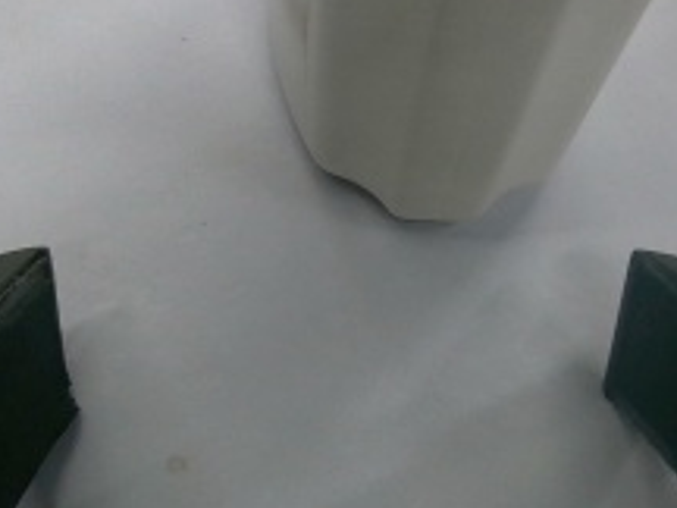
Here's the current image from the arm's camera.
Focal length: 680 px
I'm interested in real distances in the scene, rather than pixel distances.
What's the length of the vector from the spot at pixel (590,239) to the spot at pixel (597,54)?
Roughly 1.4 inches.
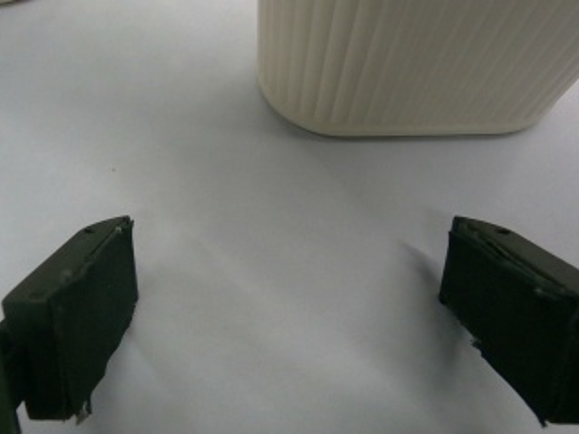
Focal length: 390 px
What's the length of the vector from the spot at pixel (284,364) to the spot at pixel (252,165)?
Roughly 2.3 inches.
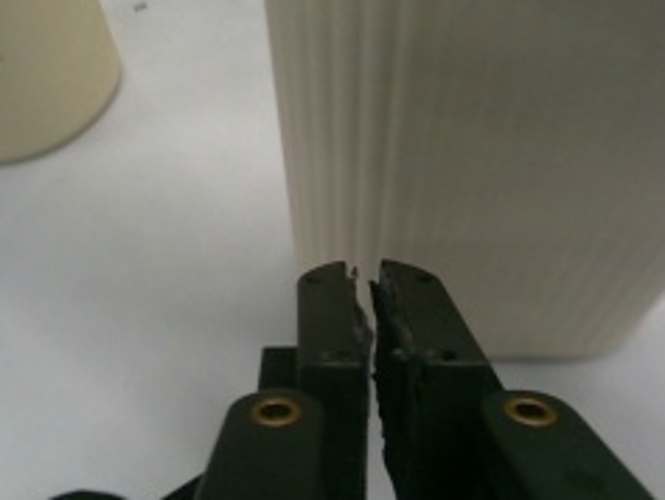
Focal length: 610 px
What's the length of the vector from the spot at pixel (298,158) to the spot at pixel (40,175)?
Roughly 5.1 inches.
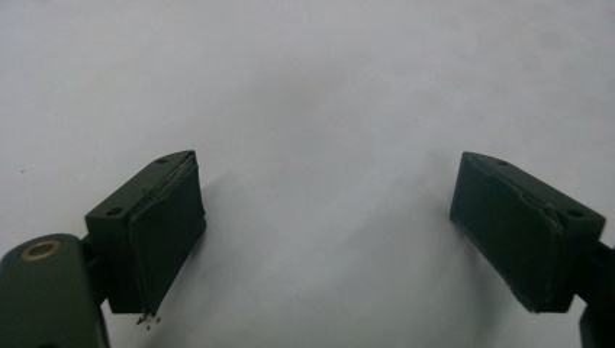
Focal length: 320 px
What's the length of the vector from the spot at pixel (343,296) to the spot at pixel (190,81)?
Roughly 3.8 inches.
